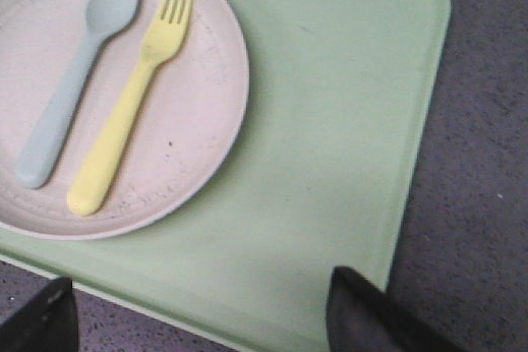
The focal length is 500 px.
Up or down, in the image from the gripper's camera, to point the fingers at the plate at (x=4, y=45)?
up
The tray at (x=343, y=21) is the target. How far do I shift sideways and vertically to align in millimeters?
right by 90mm, then up by 48mm
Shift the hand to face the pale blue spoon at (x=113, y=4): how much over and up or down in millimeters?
left by 62mm, then up by 59mm
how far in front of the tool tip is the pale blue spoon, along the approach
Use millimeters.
251mm
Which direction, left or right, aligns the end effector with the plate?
left
